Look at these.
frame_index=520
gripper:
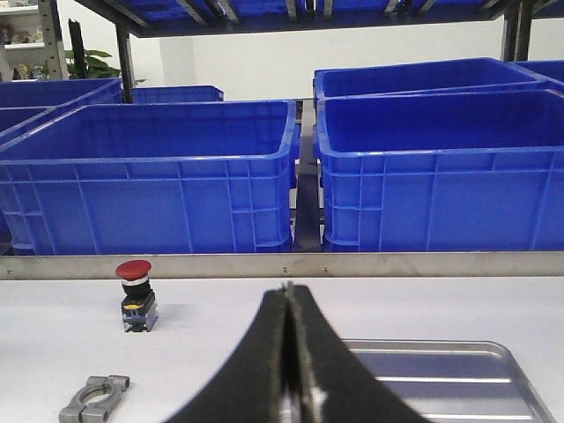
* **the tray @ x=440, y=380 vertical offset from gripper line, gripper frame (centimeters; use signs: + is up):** -22.1
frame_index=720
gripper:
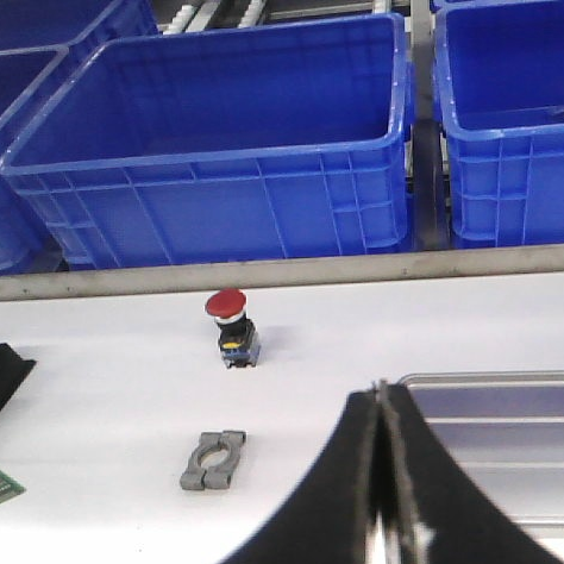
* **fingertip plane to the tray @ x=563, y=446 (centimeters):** 28.9
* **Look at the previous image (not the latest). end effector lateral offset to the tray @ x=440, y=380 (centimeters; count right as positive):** 14.3
